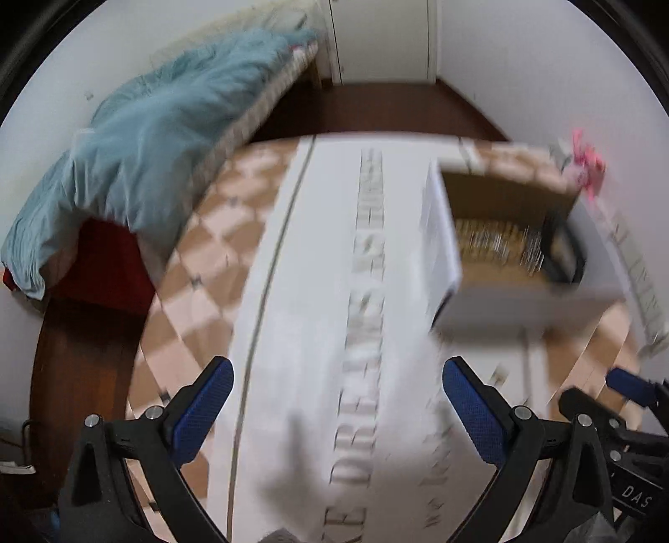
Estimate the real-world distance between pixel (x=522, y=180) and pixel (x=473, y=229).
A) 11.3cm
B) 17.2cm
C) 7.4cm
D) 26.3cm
C
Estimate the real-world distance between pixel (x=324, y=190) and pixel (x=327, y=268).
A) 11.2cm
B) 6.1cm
A
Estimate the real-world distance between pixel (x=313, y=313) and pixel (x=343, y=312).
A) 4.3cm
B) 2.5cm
B
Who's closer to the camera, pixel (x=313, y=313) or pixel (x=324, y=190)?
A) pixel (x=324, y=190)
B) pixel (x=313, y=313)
B
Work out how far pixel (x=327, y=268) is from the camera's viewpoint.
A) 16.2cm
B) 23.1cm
B
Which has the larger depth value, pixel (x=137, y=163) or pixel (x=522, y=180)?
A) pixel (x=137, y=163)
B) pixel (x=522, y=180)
A
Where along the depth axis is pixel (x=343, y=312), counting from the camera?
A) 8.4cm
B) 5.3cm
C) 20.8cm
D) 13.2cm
C
